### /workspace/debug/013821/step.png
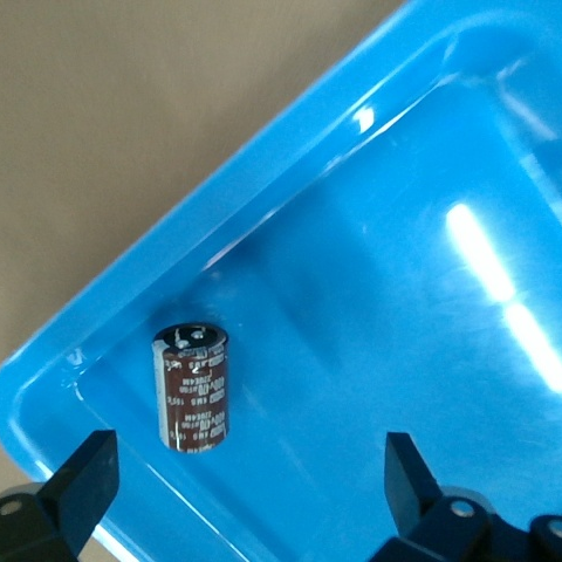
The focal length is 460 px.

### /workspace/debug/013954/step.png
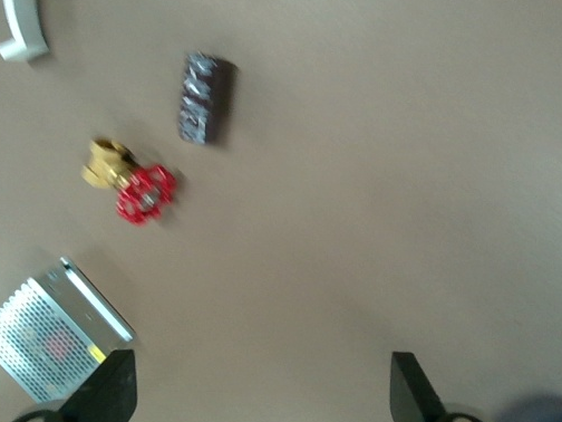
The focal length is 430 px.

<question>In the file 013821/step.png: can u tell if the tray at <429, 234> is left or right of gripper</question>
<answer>Right for the tray at <429, 234>.</answer>
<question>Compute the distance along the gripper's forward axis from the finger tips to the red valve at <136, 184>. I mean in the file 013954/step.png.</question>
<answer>The red valve at <136, 184>: 16.0 centimeters.</answer>
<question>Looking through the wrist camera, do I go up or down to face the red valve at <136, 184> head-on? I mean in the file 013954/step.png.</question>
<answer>It's up.</answer>
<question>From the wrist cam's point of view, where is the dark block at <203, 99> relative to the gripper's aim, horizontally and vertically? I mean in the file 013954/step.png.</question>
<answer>5.1 centimeters to the left and 12.8 centimeters up in the end effector's frame.</answer>
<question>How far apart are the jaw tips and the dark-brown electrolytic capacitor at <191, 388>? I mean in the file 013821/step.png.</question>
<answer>3.5 centimeters.</answer>
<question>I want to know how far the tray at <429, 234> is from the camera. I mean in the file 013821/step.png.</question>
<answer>I'd estimate 17.3 centimeters.</answer>
